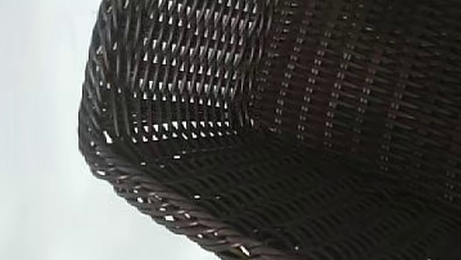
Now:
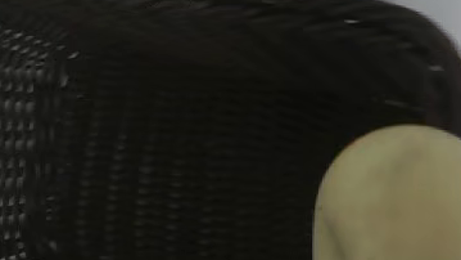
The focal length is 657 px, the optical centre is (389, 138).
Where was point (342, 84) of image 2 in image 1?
out of view
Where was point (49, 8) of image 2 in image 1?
out of view
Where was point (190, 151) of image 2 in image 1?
[391, 42]
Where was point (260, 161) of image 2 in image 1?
[457, 55]
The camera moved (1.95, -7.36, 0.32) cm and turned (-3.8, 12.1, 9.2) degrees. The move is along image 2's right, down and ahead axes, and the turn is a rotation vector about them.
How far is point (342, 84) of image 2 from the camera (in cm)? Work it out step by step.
In image 1: out of view, so can't triangulate
Depth ≈ 28.3 cm
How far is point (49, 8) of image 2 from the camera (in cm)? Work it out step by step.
In image 1: out of view, so can't triangulate
Depth ≈ 27.9 cm
